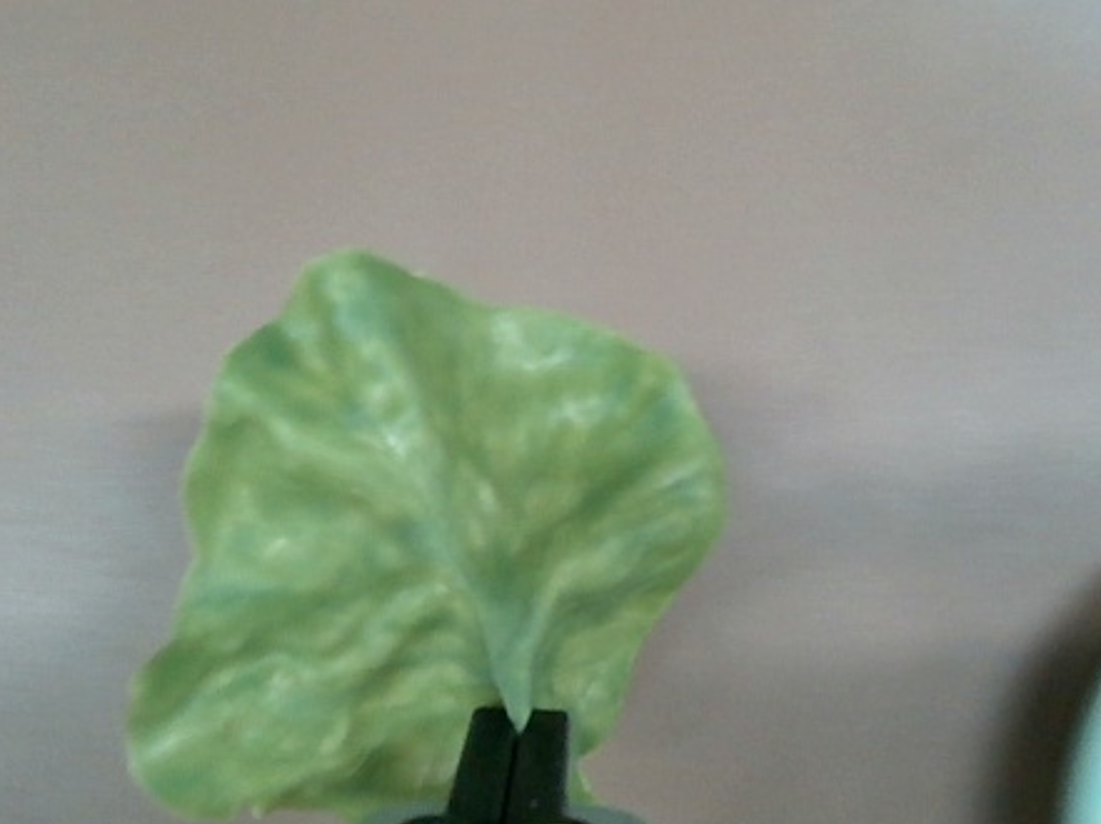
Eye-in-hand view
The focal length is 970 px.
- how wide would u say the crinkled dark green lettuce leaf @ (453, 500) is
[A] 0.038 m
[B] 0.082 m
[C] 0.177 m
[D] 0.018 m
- B
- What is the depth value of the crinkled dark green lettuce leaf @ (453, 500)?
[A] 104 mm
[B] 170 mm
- B
